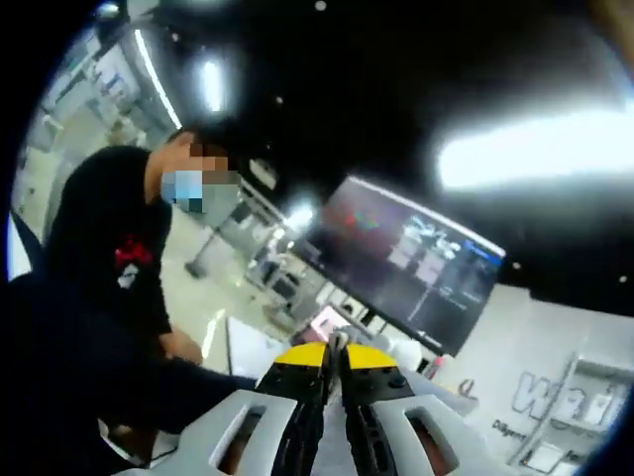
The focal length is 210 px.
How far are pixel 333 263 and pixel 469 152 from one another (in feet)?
4.321

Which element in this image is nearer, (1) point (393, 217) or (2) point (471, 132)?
(1) point (393, 217)

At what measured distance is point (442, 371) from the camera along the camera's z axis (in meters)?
2.122

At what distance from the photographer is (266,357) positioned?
53.7cm

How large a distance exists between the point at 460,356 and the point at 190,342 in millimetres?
2871

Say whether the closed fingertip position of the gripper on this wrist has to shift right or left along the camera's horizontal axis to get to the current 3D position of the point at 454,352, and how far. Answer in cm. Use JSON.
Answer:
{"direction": "right", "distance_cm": 29.9}

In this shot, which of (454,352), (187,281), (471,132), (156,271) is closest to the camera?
(454,352)

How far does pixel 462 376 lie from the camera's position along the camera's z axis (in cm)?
188.8

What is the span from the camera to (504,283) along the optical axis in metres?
2.192

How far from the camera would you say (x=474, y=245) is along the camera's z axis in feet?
1.656

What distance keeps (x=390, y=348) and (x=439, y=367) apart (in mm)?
2775

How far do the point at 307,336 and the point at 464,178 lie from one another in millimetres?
1561

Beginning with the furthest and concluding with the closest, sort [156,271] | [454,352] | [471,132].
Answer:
[471,132]
[156,271]
[454,352]

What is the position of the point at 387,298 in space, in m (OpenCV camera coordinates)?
(0.153, 0.139, 0.539)

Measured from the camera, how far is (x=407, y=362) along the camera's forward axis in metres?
0.250

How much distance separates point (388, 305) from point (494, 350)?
253.8 cm

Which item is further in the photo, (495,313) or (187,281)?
(187,281)

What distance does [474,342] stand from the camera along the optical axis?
206.8cm

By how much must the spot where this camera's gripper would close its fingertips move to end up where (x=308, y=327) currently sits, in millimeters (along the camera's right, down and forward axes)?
(-91, 232, 582)

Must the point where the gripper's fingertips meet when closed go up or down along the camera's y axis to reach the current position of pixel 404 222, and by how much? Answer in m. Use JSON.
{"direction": "up", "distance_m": 0.130}

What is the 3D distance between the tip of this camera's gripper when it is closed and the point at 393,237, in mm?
514

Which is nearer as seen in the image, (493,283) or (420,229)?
(493,283)

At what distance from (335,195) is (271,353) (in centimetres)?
58.4

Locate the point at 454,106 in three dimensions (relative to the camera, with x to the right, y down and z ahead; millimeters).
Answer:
(983, -1122, 1179)

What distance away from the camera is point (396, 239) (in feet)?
1.960

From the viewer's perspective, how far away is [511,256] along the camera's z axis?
1877mm

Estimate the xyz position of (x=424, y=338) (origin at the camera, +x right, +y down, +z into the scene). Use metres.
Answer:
(0.237, 0.233, 0.461)
